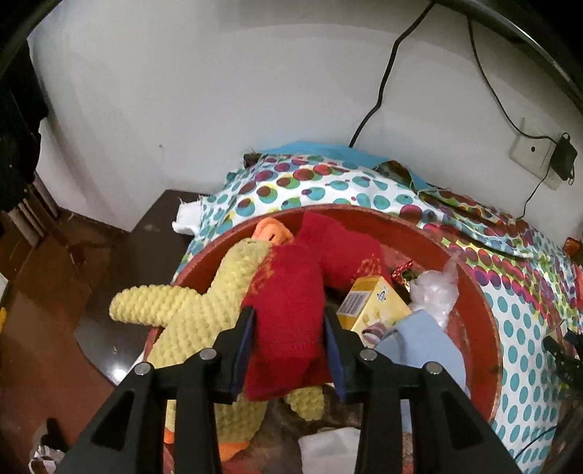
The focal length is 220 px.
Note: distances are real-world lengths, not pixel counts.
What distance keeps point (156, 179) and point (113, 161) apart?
0.227 metres

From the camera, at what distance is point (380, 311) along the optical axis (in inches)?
5.61

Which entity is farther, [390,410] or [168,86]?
[168,86]

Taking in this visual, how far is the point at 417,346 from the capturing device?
10.7cm

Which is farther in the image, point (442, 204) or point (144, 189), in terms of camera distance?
point (144, 189)

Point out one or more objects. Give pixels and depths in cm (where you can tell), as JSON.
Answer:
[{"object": "yellow knitted toy", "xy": [204, 310], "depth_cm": 13.8}, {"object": "yellow carton", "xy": [379, 306], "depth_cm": 14.3}, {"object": "blue cloth", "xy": [426, 343], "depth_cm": 10.8}, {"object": "clear plastic bag", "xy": [437, 291]}]

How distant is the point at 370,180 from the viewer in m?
0.282

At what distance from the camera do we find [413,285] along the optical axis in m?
0.170

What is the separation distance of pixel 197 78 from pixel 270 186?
0.905 feet

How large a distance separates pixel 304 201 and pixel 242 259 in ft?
0.414

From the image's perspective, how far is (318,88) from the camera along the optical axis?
0.896 ft

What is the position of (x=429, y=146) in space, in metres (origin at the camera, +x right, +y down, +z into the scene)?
(0.229, -0.170, 0.279)

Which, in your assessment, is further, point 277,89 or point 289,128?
point 289,128

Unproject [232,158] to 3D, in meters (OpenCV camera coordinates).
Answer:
(-0.117, -0.197, 0.433)

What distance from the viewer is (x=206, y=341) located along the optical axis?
0.119 metres

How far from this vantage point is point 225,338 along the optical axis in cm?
8.7

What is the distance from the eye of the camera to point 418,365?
100mm

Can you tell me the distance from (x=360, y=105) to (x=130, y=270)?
0.544m
